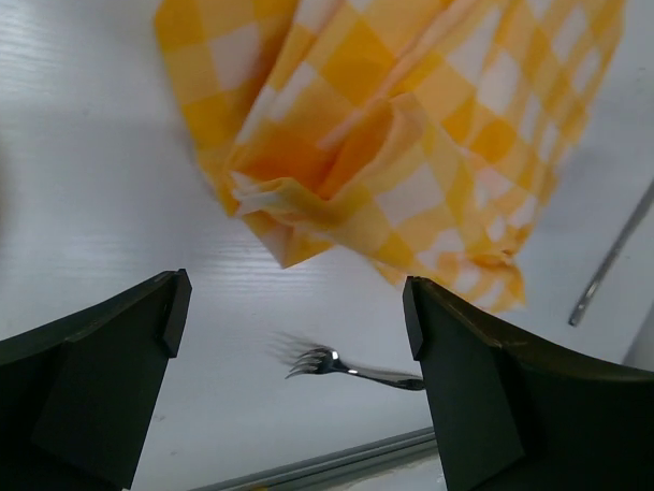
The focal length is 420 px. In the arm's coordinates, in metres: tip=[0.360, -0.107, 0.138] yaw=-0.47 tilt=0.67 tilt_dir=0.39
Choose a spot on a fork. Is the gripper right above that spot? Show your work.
Fork: pixel (318, 361)
Where the gripper would land: (207, 196)
Gap right in the picture ≈ 0.081 m
Gap up in the picture ≈ -0.156 m
Picture right, in the arm's axes = (cos(yaw), sin(yaw)) = (cos(-0.47), sin(-0.47)) = (0.892, -0.453)
Picture up, in the arm's axes = (-sin(yaw), cos(yaw)) = (0.453, 0.892)
Move = gap right * picture right + gap up * picture up = 0.081 * (0.892, -0.453) + (-0.156) * (0.453, 0.892) = (0.002, -0.176) m
Target = tip + move = (0.360, -0.107) + (0.002, -0.176) = (0.362, -0.283) m
Distance to move = sqrt(0.002^2 + (-0.176)^2) = 0.176 m
Lined up (within 0.02 m)? 0.176 >= 0.02, so no
